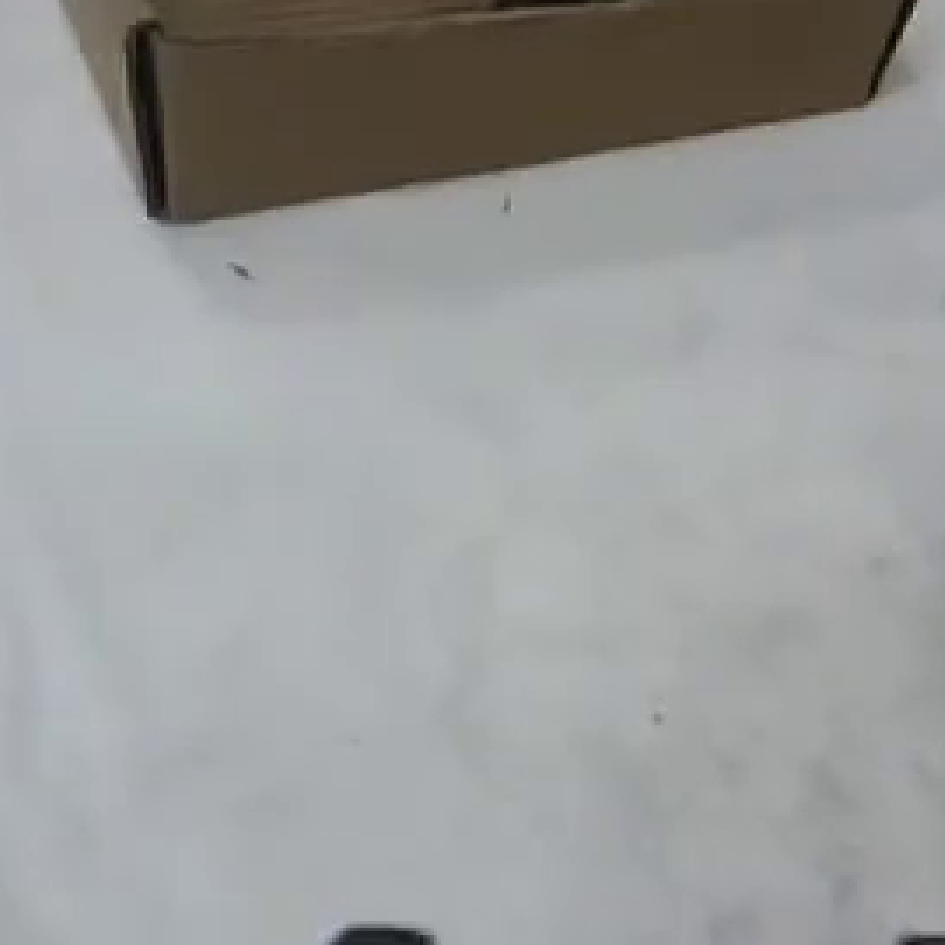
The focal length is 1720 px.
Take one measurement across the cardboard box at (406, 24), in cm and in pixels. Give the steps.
Real span ≈ 15.1 cm
Edge pixels: (75, 24), (901, 24)
Span in the image = 901 − 75 = 826 px
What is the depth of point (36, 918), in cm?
22.4
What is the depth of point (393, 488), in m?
0.273
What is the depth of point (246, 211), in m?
0.302
